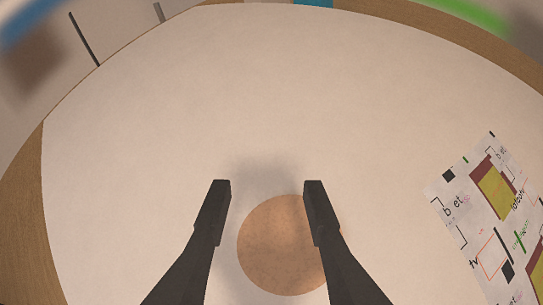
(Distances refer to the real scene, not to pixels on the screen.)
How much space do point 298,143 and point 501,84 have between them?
540 mm

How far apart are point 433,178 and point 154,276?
34.0 centimetres

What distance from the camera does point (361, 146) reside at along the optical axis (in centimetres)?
24.9

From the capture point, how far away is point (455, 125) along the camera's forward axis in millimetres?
243

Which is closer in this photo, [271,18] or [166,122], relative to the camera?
[166,122]

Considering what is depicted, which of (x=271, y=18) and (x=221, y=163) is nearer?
(x=221, y=163)

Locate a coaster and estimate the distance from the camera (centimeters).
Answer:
(280, 247), 19.0 centimeters

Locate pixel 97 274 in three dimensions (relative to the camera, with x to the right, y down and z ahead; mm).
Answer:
(-231, 162, 186)

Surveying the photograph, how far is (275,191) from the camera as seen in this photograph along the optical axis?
0.761ft

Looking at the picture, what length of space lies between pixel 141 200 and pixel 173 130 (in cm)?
12.5

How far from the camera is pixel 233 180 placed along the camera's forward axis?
24.8 centimetres

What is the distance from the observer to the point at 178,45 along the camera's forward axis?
564 millimetres

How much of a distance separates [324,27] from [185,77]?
0.365m

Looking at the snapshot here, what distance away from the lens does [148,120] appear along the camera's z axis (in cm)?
35.0

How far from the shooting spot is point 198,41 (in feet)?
1.785

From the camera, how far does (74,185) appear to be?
286 mm

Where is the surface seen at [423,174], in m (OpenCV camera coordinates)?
(0.181, 0.027, 0.211)
